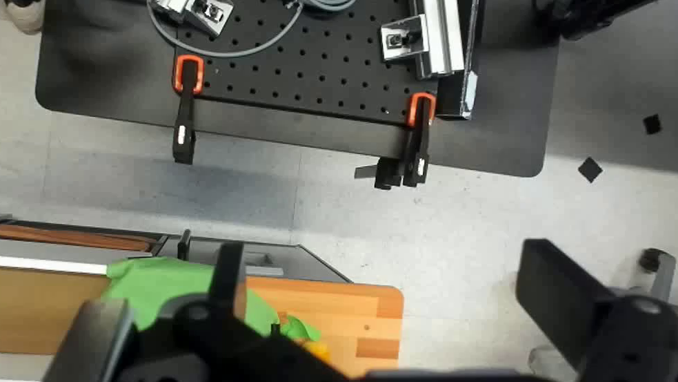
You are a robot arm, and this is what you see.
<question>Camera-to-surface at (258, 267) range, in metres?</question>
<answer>0.786 m</answer>
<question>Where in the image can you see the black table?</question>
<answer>(300, 123)</answer>
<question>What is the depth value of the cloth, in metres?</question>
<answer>0.680 m</answer>
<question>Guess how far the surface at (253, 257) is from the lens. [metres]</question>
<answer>0.942 m</answer>
